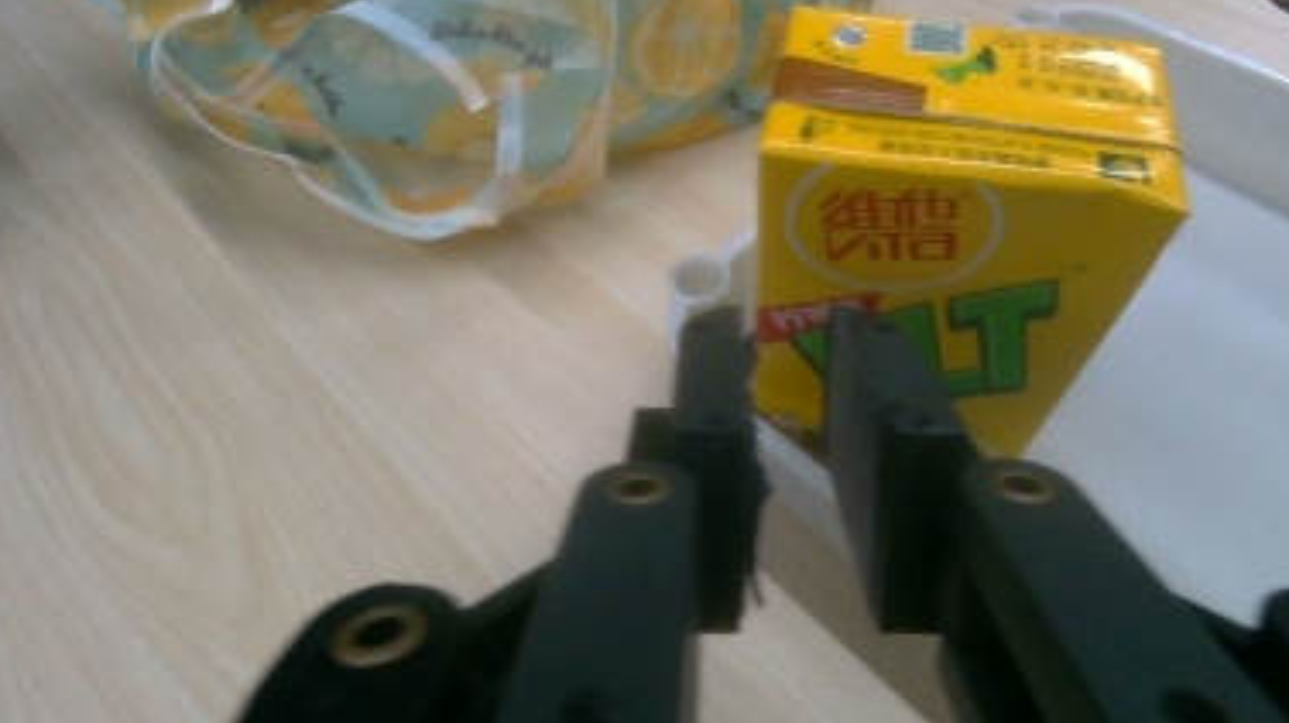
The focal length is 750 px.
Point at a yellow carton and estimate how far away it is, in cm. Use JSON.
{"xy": [971, 207], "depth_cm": 11.4}
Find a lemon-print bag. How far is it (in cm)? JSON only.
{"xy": [430, 49], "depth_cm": 22.9}
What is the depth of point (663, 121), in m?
0.258
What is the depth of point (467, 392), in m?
0.217
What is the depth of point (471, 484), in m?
0.200
